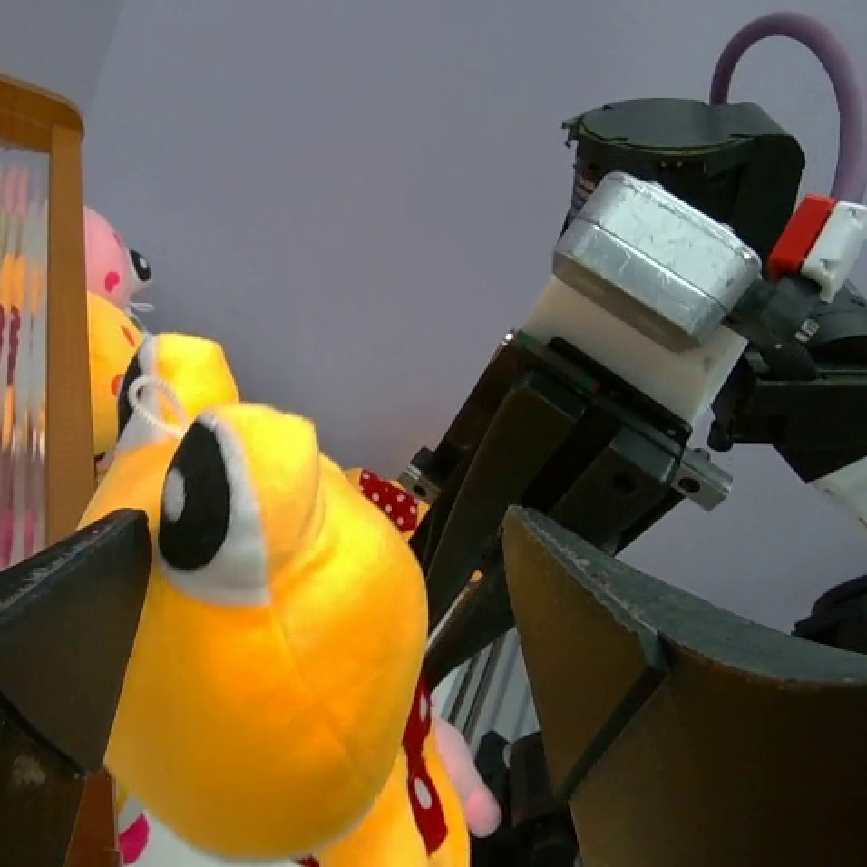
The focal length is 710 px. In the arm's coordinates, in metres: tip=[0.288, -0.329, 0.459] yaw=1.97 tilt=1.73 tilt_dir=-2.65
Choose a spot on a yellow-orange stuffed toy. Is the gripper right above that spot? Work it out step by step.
Yellow-orange stuffed toy: at (272, 735)
Where the gripper would land: (320, 526)
Offset right in the image ≈ 0.004 m
Offset up in the image ≈ -0.033 m
Image right, in the arm's axes = (cos(yaw), sin(yaw)) = (cos(1.97), sin(1.97)) = (-0.389, 0.921)
Image up, in the arm's axes = (-sin(yaw), cos(yaw)) = (-0.921, -0.389)
Move = offset right * image right + offset up * image up = 0.004 * (-0.389, 0.921) + (-0.033) * (-0.921, -0.389) = (0.029, 0.017) m
Target = tip + move = (0.288, -0.329) + (0.029, 0.017) = (0.317, -0.312) m
Distance to move = sqrt(0.029^2 + 0.017^2) = 0.034 m
Lined up (within 0.02 m)? 0.034 >= 0.02, so no
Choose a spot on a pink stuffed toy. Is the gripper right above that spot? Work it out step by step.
Pink stuffed toy: at (116, 269)
Where the gripper would land: (320, 526)
Offset right in the image ≈ -0.087 m
Offset up in the image ≈ 0.381 m
Image right, in the arm's axes = (cos(yaw), sin(yaw)) = (cos(1.97), sin(1.97)) = (-0.389, 0.921)
Image up, in the arm's axes = (-sin(yaw), cos(yaw)) = (-0.921, -0.389)
Move = offset right * image right + offset up * image up = -0.087 * (-0.389, 0.921) + 0.381 * (-0.921, -0.389) = (-0.317, -0.228) m
Target = tip + move = (0.288, -0.329) + (-0.317, -0.228) = (-0.029, -0.557) m
Distance to move = sqrt((-0.317)^2 + (-0.228)^2) = 0.390 m
Lined up (within 0.02 m)? 0.390 >= 0.02, so no
